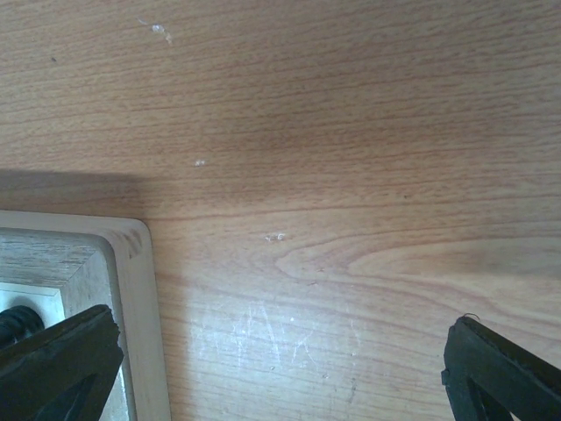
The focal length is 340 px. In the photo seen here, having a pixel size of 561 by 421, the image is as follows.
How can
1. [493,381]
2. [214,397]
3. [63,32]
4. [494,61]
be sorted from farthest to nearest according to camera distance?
[214,397] → [63,32] → [494,61] → [493,381]

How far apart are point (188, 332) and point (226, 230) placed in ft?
0.17

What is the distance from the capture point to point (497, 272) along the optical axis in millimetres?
111

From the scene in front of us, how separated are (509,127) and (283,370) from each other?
118 mm

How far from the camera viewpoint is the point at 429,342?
0.12 meters

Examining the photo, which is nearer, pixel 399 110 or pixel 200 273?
pixel 399 110

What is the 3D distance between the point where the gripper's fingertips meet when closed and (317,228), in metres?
0.04

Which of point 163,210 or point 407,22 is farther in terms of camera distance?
point 163,210

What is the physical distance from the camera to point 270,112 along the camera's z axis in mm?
116

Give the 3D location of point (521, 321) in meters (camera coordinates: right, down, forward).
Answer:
(0.080, 0.037, 0.113)

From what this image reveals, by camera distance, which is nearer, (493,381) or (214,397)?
(493,381)

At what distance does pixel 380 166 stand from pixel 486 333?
56 millimetres

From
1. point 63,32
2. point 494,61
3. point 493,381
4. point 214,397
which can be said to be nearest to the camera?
point 493,381

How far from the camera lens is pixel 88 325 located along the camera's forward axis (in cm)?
8.3

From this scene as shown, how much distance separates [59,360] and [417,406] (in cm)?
12.2

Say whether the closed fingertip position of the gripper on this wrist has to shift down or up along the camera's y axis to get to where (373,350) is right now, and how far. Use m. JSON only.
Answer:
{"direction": "down", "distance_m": 0.019}

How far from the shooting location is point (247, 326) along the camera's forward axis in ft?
0.45

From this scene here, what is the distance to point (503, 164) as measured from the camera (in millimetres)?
104

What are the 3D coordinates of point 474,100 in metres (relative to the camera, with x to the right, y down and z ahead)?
(0.058, -0.033, 0.101)

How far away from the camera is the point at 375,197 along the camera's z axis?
11.5 centimetres

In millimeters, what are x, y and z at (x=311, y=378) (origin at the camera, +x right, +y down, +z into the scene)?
(12, 67, 137)

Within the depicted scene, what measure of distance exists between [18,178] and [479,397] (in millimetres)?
183

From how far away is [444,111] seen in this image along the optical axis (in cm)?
10.4

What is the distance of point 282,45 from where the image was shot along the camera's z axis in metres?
0.11

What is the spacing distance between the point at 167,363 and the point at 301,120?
12.0 centimetres

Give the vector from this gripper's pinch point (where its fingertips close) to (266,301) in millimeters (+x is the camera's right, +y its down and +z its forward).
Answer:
(-7, 2, 38)

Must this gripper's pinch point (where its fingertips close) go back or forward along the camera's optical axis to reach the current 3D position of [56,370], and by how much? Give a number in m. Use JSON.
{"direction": "back", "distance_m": 0.026}
